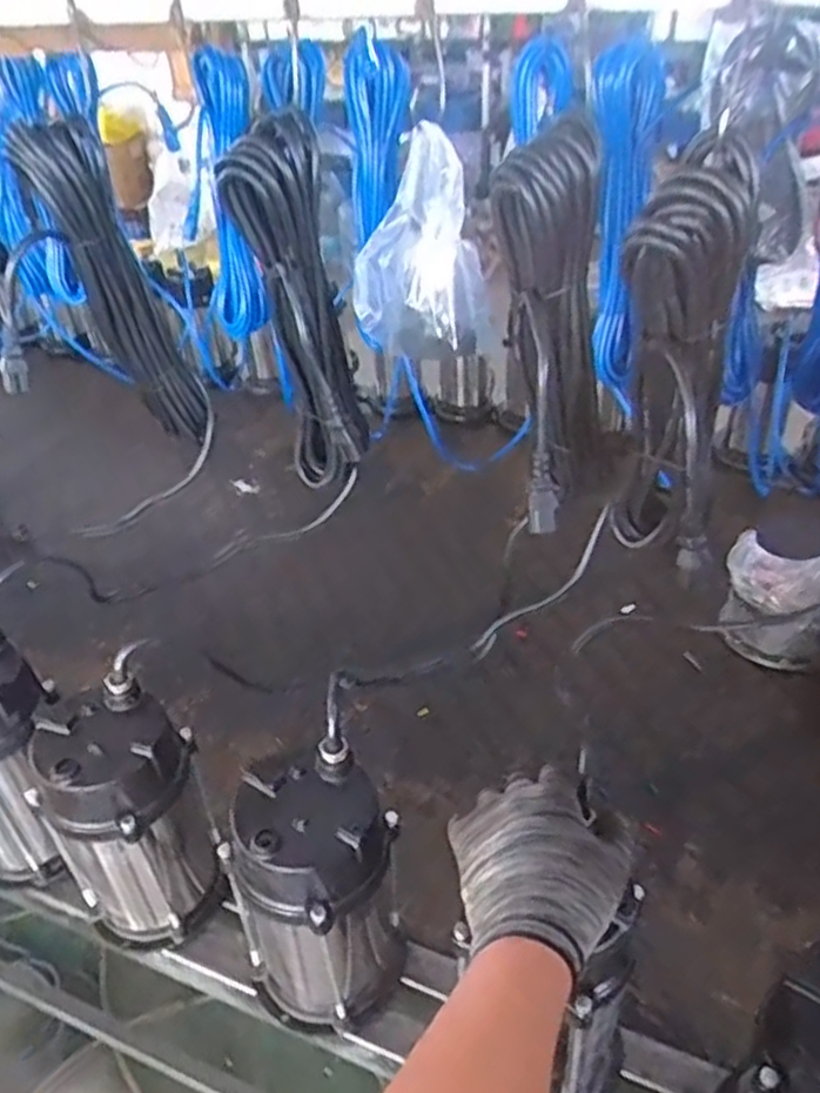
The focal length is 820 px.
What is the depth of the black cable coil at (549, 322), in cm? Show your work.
Endpoints: (541, 131), (555, 527)
True span ≈ 32.2 cm
Span in the image = sqrt((555 - 541)^2 + (527 - 131)^2) = 396 px
Distance from the camera = focal length * true span / span in the image = 820 * 32.2 / 396 = 66.7 cm
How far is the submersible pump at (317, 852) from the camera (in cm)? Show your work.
Endpoints: (332, 674), (344, 1028)
True span ≈ 29.1 cm
Span in the image = sqrt((344 - 332)^2 + (1028 - 674)^2) = 354 px
Distance from the camera = focal length * true span / span in the image = 820 * 29.1 / 354 = 67.4 cm
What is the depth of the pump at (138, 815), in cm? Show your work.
Endpoints: (59, 700), (180, 942)
True span ≈ 25.1 cm
Span in the image = sqrt((180 - 59)^2 + (942 - 700)^2) = 271 px
Distance from the camera = focal length * true span / span in the image = 820 * 25.1 / 271 = 75.9 cm
